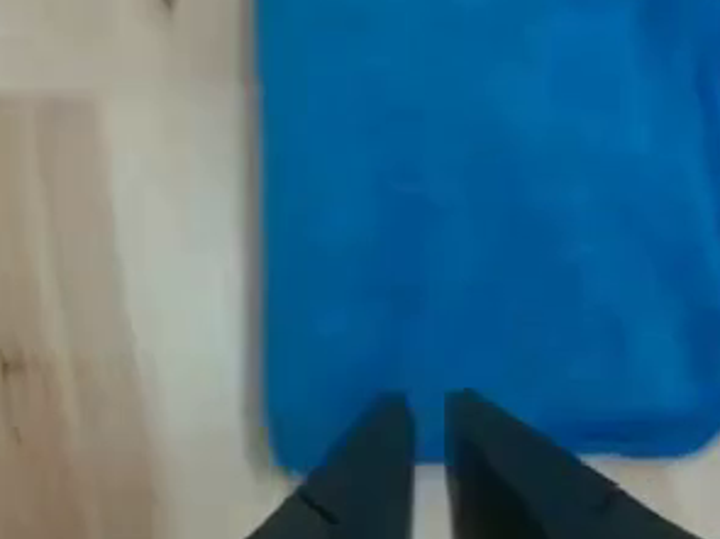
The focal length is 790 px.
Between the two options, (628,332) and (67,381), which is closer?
(67,381)

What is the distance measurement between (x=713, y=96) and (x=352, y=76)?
0.119 metres

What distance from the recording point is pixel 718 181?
0.238 m

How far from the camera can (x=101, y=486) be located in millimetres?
163

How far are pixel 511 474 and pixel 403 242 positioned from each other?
0.122m

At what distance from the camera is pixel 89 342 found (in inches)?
6.63

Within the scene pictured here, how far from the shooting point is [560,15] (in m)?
0.236

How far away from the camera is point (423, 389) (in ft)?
0.625

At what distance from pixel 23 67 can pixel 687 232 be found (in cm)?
18.1

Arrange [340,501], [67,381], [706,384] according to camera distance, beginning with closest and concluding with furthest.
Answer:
[340,501]
[67,381]
[706,384]

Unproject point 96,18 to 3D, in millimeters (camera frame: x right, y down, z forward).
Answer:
(-62, -59, 186)

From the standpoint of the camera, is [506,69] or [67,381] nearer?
[67,381]

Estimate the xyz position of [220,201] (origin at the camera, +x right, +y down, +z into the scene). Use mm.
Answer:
(-33, -16, 187)

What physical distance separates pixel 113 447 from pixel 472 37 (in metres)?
0.143

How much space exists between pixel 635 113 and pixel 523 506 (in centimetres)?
18.9

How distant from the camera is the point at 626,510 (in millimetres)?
71

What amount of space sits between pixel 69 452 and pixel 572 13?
0.606 feet

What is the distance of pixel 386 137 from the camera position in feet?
0.668

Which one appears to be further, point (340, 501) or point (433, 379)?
point (433, 379)

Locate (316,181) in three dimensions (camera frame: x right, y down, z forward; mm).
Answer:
(-11, -21, 193)

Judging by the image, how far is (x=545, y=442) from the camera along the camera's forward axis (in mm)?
87

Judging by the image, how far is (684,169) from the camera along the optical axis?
9.28 inches

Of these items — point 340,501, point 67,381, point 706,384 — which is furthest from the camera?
point 706,384
